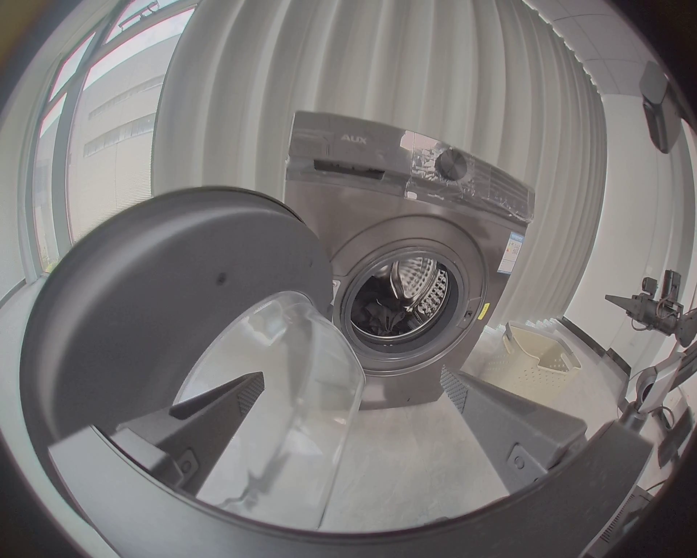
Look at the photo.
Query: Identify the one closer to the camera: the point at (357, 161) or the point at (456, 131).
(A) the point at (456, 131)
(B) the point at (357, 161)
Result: B
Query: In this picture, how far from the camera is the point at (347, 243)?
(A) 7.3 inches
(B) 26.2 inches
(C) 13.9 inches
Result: C
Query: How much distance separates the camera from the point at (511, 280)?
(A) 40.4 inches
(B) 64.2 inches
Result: A
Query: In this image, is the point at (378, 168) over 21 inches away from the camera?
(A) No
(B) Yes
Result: A
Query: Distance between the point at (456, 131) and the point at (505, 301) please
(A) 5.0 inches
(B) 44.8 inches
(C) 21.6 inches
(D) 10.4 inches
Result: B
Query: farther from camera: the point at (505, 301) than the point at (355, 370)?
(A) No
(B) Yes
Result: B
